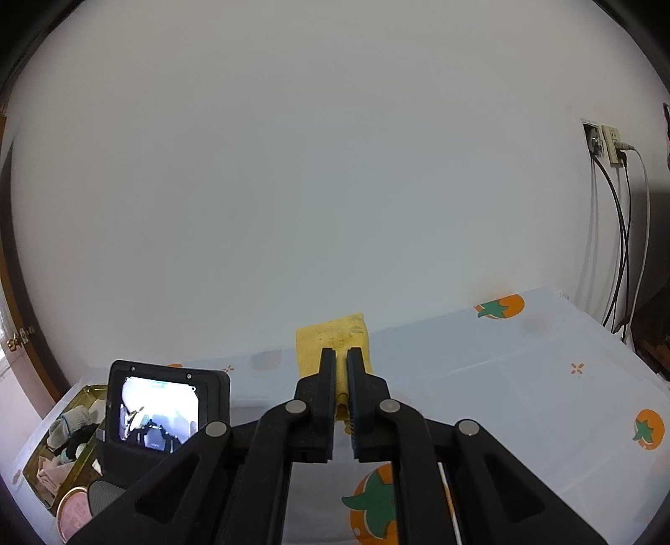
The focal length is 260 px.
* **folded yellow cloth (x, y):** 333,336
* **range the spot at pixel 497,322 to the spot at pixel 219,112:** 44.2 centimetres
